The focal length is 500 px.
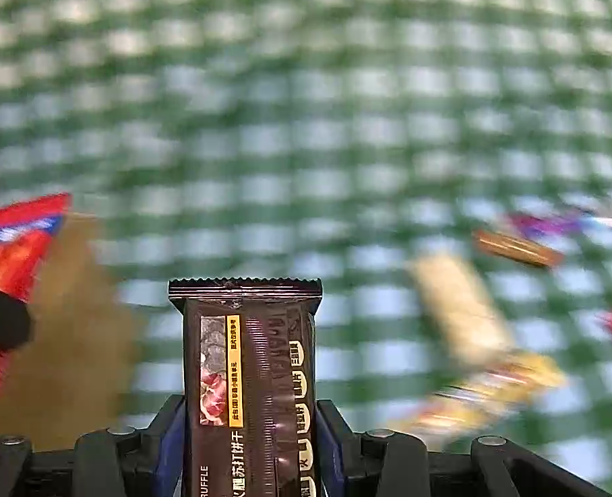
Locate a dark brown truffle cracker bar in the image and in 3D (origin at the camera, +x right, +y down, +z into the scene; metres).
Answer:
(247, 413), at (-0.015, 0.043, 0.125)

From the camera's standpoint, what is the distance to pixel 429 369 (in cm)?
34.5

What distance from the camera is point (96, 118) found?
21.61 inches

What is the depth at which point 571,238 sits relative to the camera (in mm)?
430

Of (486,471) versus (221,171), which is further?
(221,171)

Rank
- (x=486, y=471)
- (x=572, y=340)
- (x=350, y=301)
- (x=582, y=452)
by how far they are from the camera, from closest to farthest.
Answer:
(x=486, y=471), (x=582, y=452), (x=572, y=340), (x=350, y=301)

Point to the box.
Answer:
[54, 351]

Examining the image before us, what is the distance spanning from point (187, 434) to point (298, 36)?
17.55 inches

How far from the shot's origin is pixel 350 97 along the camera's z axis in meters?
0.507

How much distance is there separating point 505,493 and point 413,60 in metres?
0.503

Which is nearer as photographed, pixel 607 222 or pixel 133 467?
pixel 133 467

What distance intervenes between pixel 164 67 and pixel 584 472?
0.549 m

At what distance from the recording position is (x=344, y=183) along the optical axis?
0.495m

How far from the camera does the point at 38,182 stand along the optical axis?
1.863 ft

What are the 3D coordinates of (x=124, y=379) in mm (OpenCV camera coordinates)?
(-140, 101, 363)

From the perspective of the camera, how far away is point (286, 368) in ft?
0.436

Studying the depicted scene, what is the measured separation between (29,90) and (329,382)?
1.651 feet

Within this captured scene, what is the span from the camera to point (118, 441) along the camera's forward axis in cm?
8.7

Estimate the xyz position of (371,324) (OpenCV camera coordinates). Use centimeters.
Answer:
(5.2, 5.9, 39.1)
